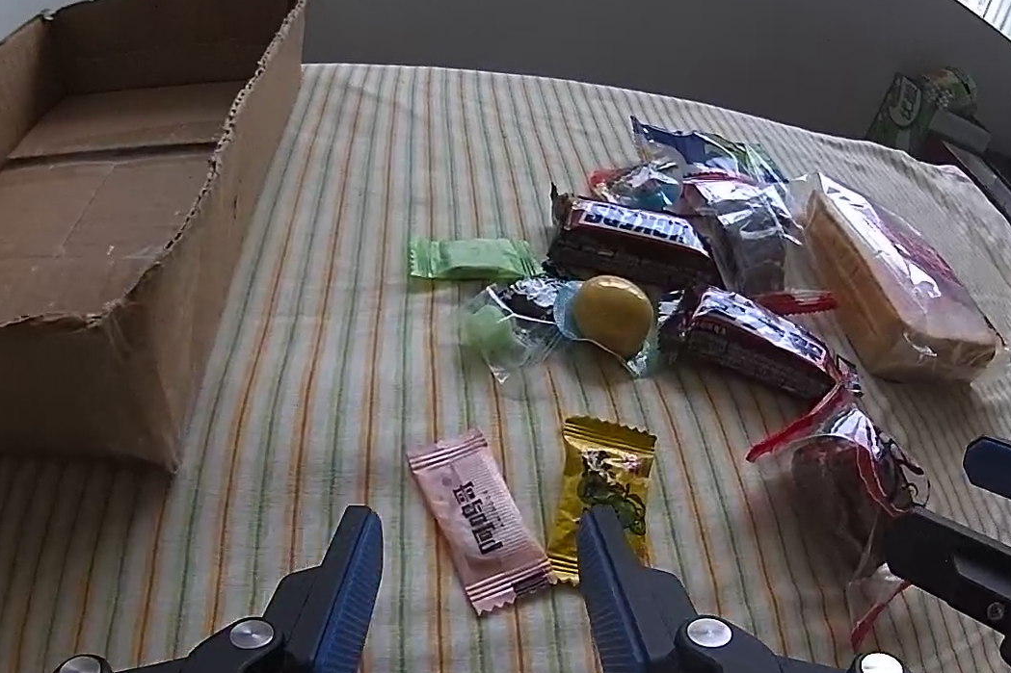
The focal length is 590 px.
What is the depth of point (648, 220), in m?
0.220
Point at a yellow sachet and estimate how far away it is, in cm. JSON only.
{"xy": [606, 469], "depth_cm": 15.5}
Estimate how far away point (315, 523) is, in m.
0.143
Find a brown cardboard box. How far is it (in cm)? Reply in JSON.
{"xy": [17, 278], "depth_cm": 17.2}
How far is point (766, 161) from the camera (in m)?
0.299
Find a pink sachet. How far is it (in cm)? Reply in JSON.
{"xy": [499, 560], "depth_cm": 14.1}
